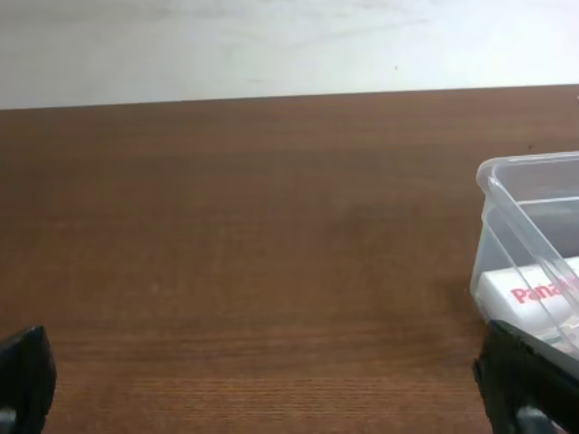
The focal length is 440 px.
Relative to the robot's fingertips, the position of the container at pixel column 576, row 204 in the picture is higher.
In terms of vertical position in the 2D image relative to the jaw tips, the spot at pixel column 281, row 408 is further down.
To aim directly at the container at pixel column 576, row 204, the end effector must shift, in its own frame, down.
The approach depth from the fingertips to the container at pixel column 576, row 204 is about 188 mm.
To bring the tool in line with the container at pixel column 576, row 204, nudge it right.
